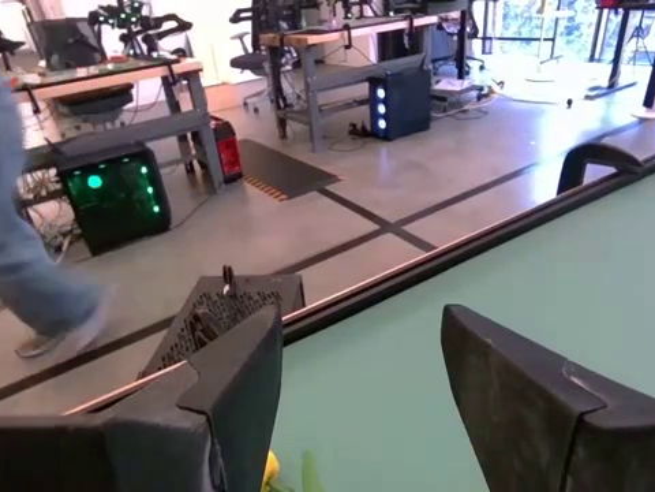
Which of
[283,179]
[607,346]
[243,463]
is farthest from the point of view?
[283,179]

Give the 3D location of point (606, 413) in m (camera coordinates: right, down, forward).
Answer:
(0.037, 0.022, 0.058)

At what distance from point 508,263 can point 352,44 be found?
113.88 inches

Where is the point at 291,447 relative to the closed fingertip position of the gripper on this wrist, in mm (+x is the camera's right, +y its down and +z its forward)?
(-34, 121, 198)

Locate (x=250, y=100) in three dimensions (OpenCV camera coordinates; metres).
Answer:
(-0.765, -1.439, 4.375)

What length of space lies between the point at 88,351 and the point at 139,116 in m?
1.305

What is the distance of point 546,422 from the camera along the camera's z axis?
0.064 metres

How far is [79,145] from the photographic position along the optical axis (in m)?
2.026

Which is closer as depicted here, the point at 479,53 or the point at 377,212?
the point at 377,212

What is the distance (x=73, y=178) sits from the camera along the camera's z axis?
199.2cm

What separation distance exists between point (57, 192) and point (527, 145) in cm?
275.8

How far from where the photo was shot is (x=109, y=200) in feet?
6.979

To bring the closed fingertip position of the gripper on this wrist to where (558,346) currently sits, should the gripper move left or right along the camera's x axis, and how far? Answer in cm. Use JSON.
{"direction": "right", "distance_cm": 18.5}

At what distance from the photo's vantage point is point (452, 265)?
48.3 centimetres

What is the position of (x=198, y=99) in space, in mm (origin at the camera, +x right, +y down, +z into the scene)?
(-682, -775, 2328)

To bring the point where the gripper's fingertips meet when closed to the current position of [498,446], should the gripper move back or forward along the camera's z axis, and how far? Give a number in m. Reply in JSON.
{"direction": "back", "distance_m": 0.031}

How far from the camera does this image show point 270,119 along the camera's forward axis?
13.098ft

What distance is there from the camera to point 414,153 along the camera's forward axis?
9.704 feet

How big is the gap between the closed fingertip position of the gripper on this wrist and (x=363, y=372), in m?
0.268

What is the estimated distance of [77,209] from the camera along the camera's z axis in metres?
2.065

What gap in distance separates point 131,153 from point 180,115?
360 mm

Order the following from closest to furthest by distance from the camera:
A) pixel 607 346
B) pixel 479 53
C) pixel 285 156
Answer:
pixel 607 346 < pixel 285 156 < pixel 479 53

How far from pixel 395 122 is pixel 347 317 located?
2989mm

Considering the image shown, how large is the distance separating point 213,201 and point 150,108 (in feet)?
1.985

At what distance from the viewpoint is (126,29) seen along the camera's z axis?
2321 millimetres

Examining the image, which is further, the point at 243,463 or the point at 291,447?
the point at 291,447

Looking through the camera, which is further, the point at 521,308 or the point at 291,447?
the point at 521,308
